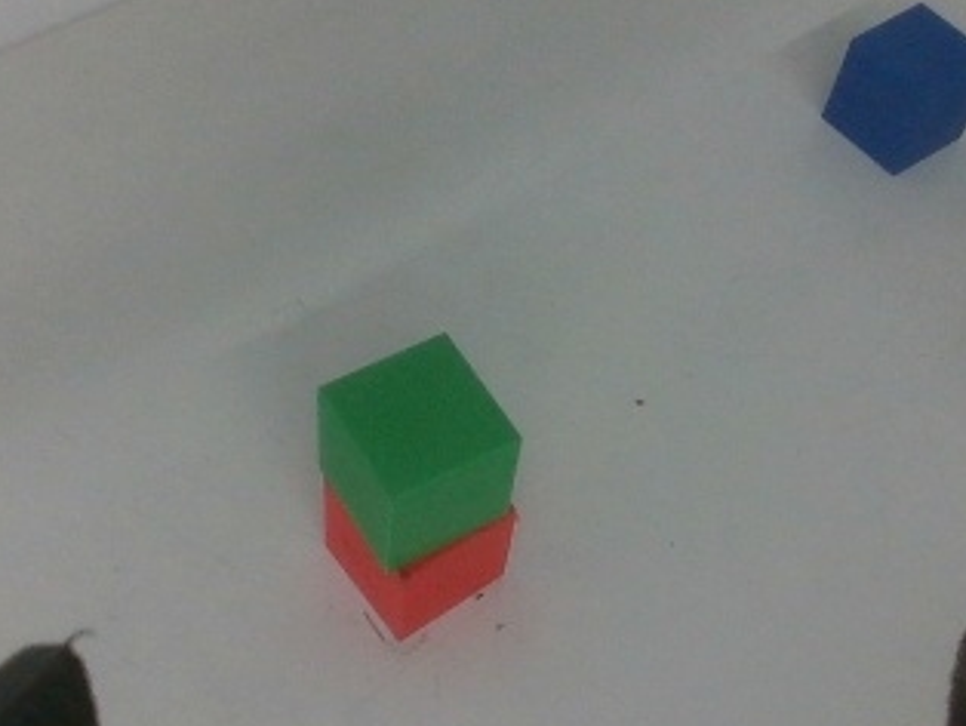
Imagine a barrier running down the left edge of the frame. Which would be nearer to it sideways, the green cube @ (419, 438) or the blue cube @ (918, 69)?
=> the green cube
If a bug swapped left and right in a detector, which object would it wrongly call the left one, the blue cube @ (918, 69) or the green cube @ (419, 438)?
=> the blue cube
